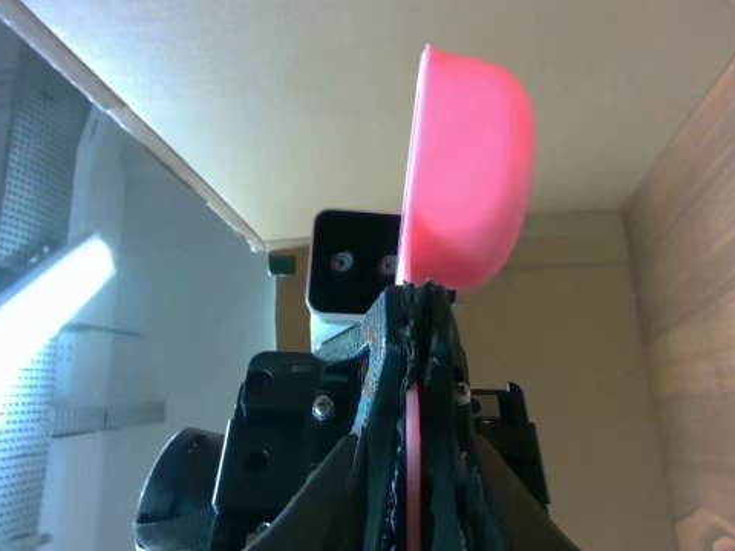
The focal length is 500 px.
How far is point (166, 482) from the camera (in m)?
0.208
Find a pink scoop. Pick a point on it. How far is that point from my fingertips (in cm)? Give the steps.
Where the fingertips would meet: pixel (414, 457), depth ≈ 9.5 cm
Pink scoop: pixel (470, 153), depth ≈ 12.4 cm
Ahead = object depth - fingertip depth = 12.4 - 9.5 = 2.9 cm
Right of the fingertips ≈ 1.4 cm
Down from the fingertips ≈ -6.5 cm
Straight-line distance = sqrt(ahead^2 + right^2 + down^2) = sqrt(2.9^2 + 1.4^2 + (-6.5)^2) = 7.3 cm
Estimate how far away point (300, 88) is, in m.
0.610
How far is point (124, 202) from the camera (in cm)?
253.4
